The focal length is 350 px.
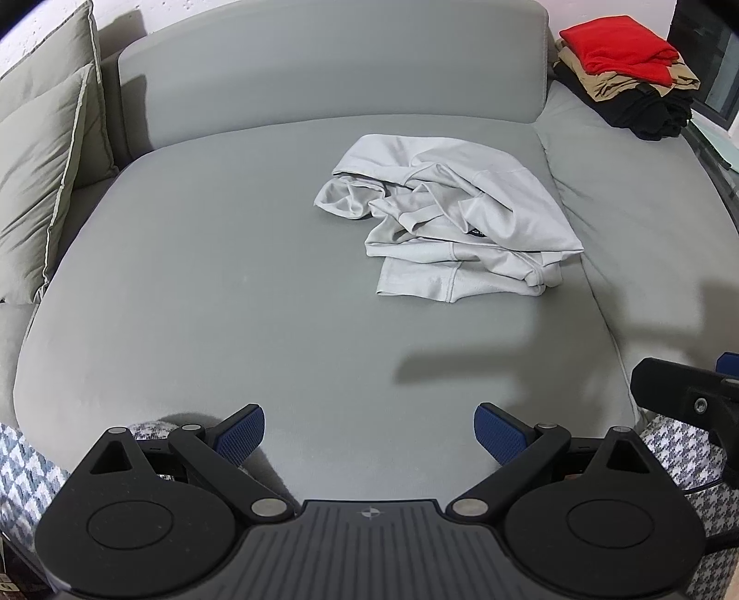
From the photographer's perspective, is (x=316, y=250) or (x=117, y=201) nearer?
(x=316, y=250)

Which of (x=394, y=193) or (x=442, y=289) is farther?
(x=394, y=193)

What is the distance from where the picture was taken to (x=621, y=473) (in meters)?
0.061

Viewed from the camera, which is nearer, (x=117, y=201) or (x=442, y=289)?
(x=442, y=289)

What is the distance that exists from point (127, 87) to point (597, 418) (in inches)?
38.83

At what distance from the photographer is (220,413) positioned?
10.89 inches

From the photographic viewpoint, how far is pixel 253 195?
423 millimetres

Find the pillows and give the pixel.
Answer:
[42, 185]

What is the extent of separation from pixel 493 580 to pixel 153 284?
1.458 ft

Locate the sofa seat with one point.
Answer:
(185, 300)

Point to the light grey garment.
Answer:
(444, 217)

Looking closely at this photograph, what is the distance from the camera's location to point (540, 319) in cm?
30.7

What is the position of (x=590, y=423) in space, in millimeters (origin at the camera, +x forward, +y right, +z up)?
(252, 193, -85)

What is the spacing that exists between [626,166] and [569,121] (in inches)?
5.72

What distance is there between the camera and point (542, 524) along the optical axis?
5.1 centimetres

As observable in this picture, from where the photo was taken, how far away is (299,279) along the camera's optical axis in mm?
347

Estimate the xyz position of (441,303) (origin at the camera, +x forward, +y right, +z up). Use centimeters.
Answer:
(32.2, 6.6, 2.2)

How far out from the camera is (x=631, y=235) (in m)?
0.326

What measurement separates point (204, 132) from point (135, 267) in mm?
352

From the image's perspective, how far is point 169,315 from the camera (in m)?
0.338
